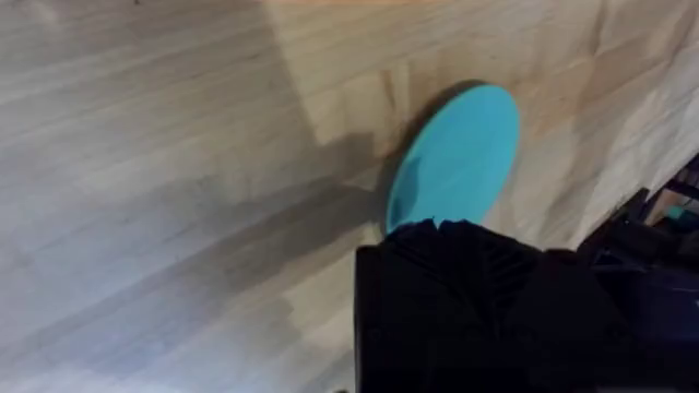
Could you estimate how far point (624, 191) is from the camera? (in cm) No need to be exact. Estimated at 56 cm.
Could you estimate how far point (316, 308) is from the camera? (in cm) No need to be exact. Estimated at 22 cm.
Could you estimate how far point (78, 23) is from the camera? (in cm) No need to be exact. Estimated at 10 cm.
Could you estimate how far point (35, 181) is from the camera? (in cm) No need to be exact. Estimated at 11 cm.
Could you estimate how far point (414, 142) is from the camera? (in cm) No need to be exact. Estimated at 20 cm.
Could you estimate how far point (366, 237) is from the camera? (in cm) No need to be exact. Estimated at 22 cm.
